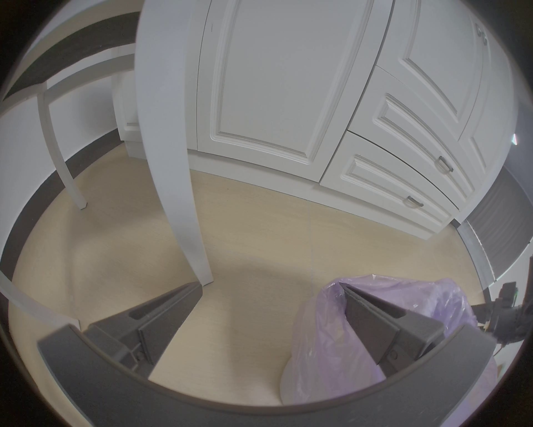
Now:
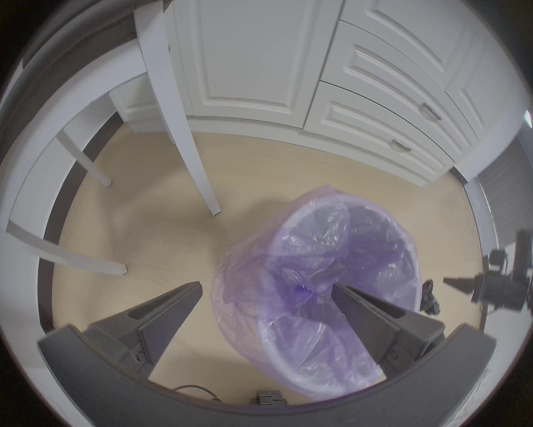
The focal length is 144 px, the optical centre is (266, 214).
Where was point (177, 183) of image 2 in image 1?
[160, 229]
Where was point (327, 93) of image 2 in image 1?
[353, 145]
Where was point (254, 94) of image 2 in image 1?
[272, 137]
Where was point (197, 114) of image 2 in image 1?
[201, 149]
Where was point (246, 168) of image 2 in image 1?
[252, 224]
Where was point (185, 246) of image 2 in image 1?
hidden
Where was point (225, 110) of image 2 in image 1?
[234, 150]
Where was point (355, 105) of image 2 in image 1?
[377, 160]
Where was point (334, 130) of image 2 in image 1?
[352, 186]
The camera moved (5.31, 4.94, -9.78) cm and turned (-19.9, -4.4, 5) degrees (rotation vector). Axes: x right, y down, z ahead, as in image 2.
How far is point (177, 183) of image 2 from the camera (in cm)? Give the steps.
Same point in image 1: (160, 229)
Lens distortion: too large to triangulate
Depth ≈ 41.5 cm
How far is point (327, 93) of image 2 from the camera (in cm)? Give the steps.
Same point in image 1: (353, 145)
Lens distortion: too large to triangulate
Depth ≈ 32.4 cm
